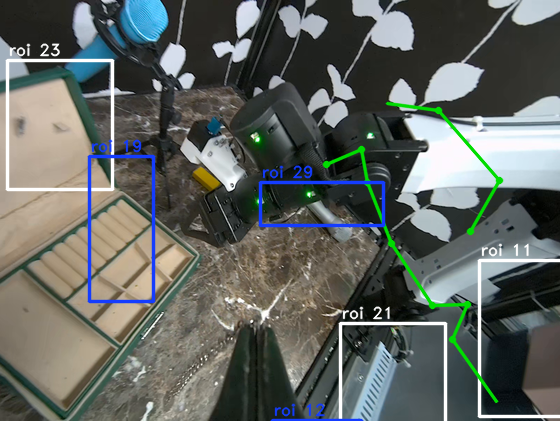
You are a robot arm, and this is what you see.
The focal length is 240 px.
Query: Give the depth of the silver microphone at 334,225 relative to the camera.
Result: 62.0 centimeters
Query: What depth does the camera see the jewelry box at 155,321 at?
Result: 31.8 centimeters
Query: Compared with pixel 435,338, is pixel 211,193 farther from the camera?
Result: No
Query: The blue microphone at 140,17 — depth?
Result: 28.0 centimeters
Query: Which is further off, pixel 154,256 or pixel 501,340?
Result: Pixel 501,340
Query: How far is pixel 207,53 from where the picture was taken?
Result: 67.9 centimeters
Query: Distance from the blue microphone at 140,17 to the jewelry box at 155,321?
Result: 38.1 centimeters
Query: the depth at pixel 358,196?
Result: 22.5 centimeters
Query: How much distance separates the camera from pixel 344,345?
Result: 49.1 centimeters
